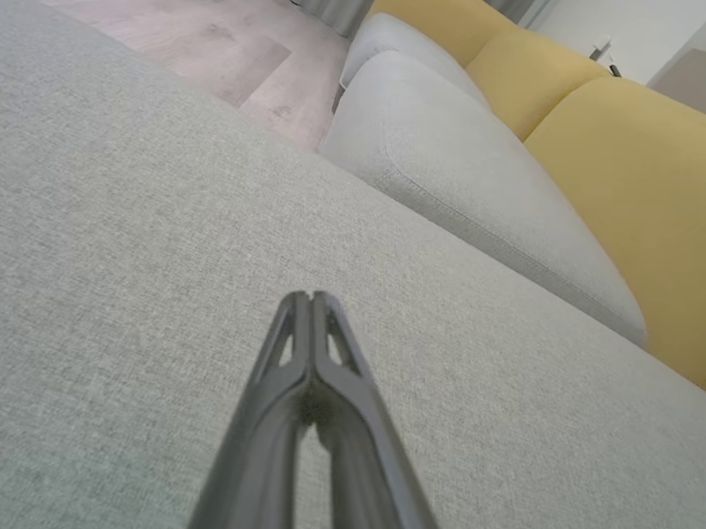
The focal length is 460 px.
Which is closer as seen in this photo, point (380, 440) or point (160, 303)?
point (380, 440)

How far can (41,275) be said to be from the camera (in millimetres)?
154

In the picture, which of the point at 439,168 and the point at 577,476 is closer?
the point at 577,476

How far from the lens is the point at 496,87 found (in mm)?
2092

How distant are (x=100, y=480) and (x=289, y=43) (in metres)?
2.47

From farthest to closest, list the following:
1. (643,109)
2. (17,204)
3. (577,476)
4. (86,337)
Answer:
(643,109)
(577,476)
(17,204)
(86,337)

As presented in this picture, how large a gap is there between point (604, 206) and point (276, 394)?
121.2 centimetres

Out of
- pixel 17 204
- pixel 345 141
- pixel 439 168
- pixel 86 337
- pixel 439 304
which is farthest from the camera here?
pixel 345 141

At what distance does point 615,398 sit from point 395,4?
2.87m

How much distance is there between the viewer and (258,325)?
19.6 centimetres

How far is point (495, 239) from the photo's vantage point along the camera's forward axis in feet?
2.21

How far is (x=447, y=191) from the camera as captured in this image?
2.188 ft

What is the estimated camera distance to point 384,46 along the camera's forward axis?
168.6cm

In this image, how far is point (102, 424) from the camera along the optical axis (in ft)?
0.44

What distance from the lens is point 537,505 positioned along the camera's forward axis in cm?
21.6

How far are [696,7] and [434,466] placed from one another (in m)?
2.17

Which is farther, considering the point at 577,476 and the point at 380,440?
the point at 577,476

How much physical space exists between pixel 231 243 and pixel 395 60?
4.112 feet

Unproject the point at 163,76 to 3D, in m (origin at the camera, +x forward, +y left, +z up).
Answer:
(0.355, 0.151, 0.150)

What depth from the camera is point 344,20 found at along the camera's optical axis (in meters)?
3.37

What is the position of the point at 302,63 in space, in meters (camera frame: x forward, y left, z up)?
(2.158, 0.239, 0.945)

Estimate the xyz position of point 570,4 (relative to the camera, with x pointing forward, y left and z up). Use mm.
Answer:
(2716, -1230, 1481)

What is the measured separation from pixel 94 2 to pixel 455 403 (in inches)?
63.57
